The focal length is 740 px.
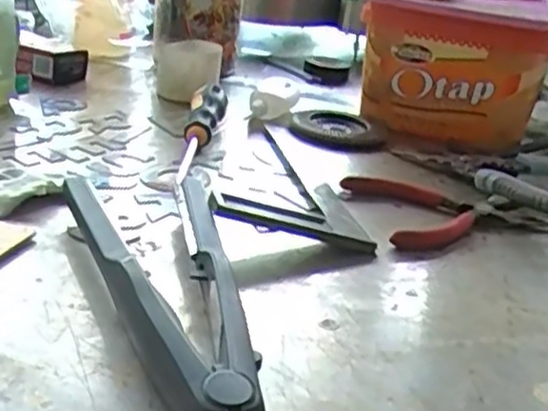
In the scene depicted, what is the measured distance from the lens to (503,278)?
1.559ft

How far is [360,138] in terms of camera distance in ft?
2.313

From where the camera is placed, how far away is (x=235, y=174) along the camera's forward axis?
577 mm

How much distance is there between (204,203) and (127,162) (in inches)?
6.10

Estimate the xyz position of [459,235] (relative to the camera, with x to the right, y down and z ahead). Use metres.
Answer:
(0.131, 0.021, 0.528)

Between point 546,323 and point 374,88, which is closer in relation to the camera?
point 546,323

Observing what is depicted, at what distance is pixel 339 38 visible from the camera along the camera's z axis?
126.5 cm

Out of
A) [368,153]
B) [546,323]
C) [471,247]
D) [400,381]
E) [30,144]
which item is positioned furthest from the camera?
[368,153]

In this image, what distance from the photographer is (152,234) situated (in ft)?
1.572

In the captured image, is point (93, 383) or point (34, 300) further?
point (34, 300)

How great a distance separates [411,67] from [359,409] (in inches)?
17.94

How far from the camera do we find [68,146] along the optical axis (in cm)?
61.5

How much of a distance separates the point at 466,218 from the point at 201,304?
23.4 cm

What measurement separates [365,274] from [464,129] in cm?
31.8

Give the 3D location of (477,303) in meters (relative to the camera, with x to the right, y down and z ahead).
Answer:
(0.121, 0.058, 0.445)

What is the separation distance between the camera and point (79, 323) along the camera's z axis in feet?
1.229

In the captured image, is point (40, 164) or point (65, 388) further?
point (40, 164)

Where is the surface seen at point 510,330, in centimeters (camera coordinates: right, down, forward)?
(13.2, 7.0, 42.0)

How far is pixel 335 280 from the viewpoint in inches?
17.84

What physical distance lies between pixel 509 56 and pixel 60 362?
0.520 meters

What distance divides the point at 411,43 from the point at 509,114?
116mm

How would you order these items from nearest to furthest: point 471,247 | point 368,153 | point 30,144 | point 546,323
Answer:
point 546,323 < point 471,247 < point 30,144 < point 368,153

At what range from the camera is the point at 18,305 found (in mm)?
378
